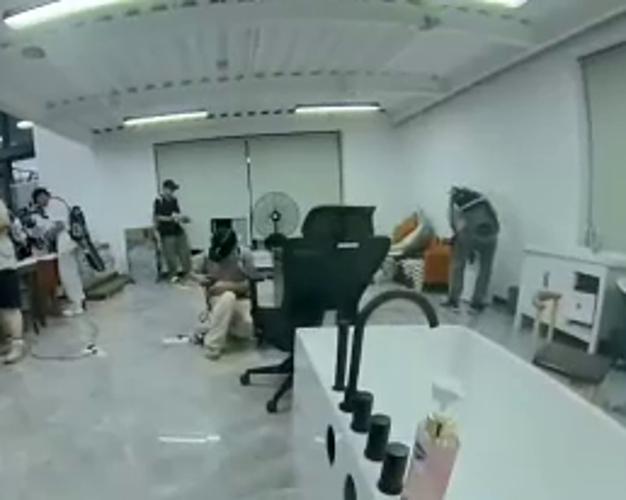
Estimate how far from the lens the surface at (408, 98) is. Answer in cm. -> In this image, the depth of the surface at (408, 98) is roughly 585.9cm.
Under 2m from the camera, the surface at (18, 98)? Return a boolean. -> False
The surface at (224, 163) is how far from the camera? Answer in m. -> Along the camera's viewing axis, the surface at (224, 163) is 5.651m out.
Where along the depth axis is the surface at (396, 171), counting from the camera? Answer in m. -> The camera is separated from the surface at (396, 171) by 6.648m.
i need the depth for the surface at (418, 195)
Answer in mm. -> The surface at (418, 195) lies at roughly 6425mm from the camera.
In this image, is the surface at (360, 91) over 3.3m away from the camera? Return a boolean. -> True
